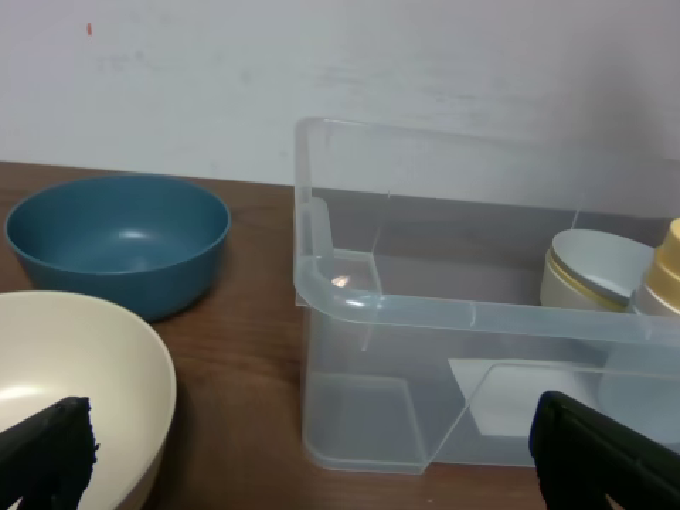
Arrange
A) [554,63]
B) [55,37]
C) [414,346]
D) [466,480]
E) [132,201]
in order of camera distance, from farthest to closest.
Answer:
[554,63] → [55,37] → [132,201] → [466,480] → [414,346]

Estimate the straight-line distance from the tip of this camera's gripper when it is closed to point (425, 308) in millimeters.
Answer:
108

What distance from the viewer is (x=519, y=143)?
1.444 feet

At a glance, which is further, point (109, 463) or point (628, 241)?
point (628, 241)

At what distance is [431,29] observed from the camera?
1.757 ft

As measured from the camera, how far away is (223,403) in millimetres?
297

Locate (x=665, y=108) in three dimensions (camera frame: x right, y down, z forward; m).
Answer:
(0.420, -0.190, 0.626)

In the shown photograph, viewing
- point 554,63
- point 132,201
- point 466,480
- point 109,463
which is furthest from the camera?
point 554,63

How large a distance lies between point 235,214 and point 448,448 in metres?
0.35

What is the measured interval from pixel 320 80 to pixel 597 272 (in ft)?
1.19

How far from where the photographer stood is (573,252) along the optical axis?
444 millimetres

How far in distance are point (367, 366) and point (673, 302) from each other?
18.5 cm

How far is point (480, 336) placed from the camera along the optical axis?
0.20 meters

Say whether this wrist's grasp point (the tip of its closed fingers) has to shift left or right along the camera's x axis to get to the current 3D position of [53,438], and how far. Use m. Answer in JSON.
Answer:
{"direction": "left", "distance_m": 0.044}

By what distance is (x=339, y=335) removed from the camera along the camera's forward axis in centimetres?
20.3

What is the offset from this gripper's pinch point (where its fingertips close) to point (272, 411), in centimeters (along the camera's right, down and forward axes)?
(-3.6, 6.9, 20.3)

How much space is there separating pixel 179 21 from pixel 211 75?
0.07 m

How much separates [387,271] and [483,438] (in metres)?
0.22

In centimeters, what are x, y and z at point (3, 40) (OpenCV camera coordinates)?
(-37.6, -24.0, 48.1)

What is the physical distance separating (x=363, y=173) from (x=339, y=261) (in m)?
0.09

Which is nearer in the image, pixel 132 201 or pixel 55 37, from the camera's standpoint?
pixel 132 201

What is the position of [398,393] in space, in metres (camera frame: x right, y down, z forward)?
(0.029, 0.069, 0.231)

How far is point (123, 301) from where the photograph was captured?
309 millimetres

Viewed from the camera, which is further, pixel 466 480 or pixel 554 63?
pixel 554 63

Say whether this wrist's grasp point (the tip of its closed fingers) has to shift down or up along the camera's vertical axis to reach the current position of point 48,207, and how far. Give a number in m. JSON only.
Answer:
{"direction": "up", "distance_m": 0.074}

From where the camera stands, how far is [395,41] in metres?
0.54

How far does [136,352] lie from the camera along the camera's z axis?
25.1cm
